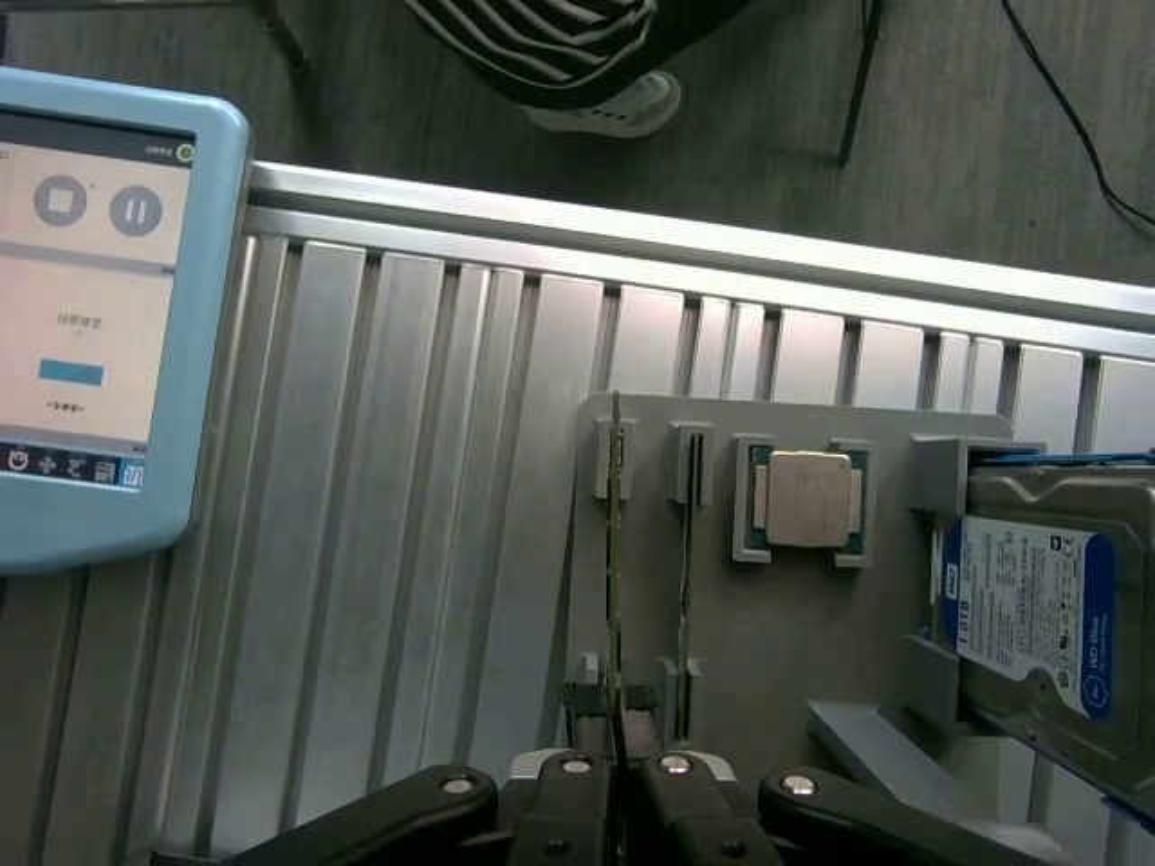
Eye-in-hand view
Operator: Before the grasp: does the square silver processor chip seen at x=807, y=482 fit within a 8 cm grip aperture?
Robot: yes
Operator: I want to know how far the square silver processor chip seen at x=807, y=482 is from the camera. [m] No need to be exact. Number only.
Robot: 0.32
